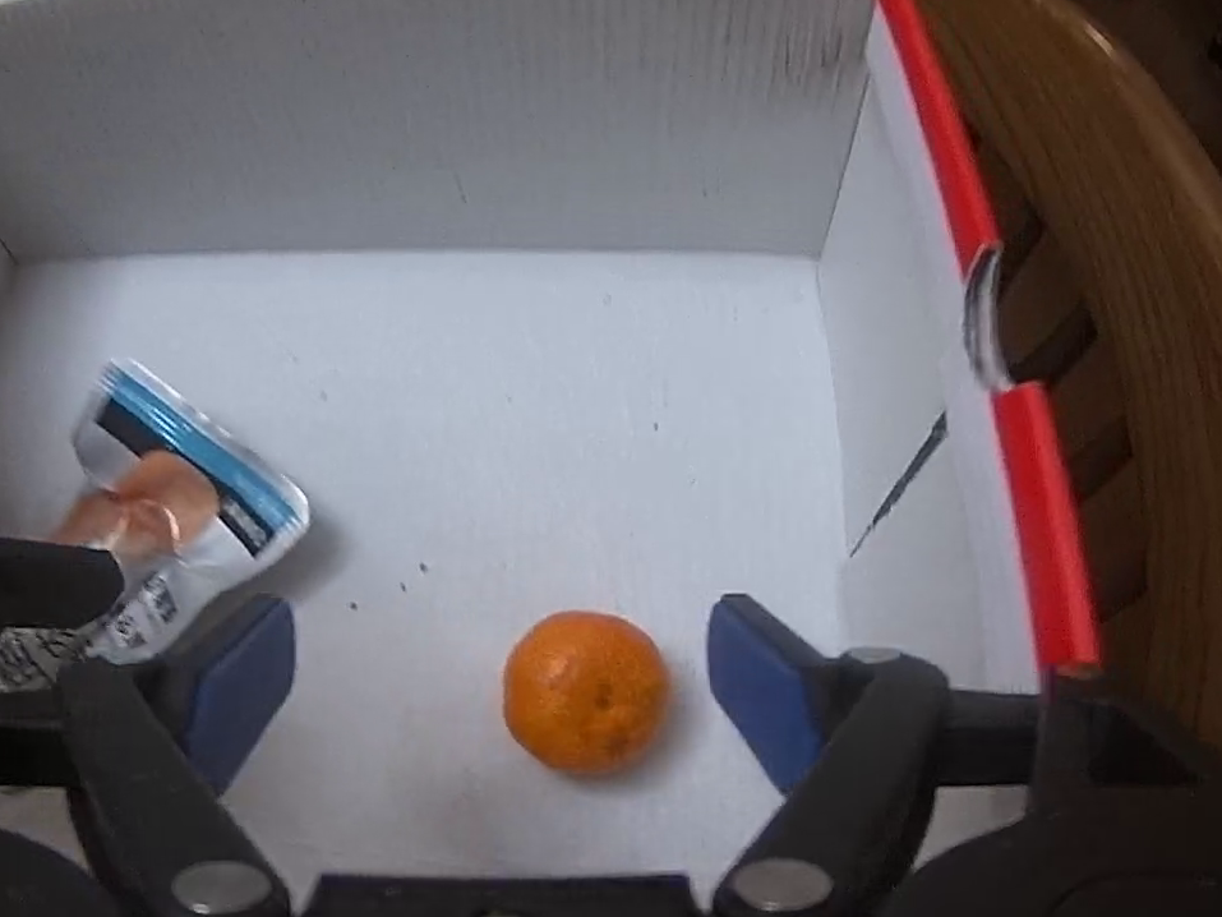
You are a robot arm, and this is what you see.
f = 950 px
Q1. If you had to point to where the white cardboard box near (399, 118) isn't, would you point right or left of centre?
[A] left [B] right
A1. B

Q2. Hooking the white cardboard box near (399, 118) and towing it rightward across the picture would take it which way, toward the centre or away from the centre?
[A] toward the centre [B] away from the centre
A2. A

